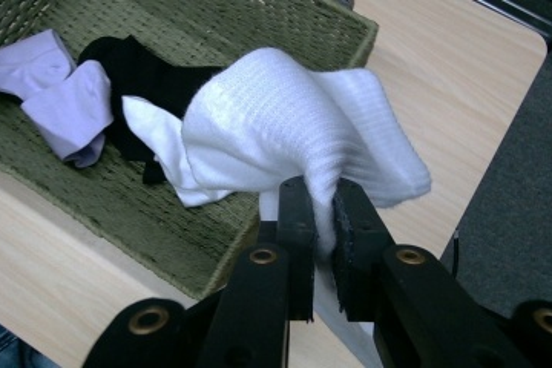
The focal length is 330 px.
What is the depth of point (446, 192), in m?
0.366
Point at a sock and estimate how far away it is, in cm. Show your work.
Position in the image: (69, 112)
Edges: (59, 84), (102, 150)
Size in pixels = sqrt((102 - 59)^2 + (150 - 84)^2) = 79 px
Actual size: about 8.4 cm
Distance = focal length * actual size / size in pixels = 330 * 8.4 / 79 = 35.1 cm
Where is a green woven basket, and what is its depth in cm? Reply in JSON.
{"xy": [200, 32], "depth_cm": 39.9}
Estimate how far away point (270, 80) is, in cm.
12.1
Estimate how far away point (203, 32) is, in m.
0.399
